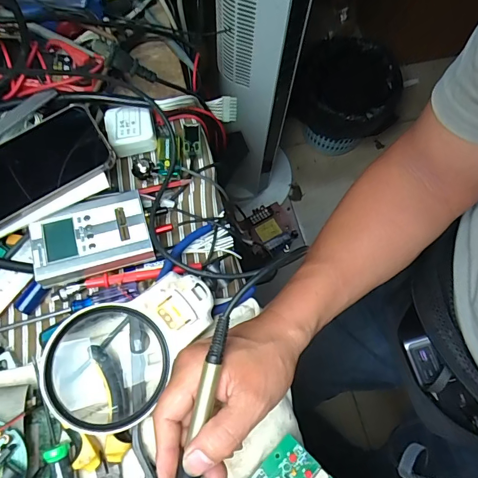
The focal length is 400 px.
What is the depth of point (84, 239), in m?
0.361
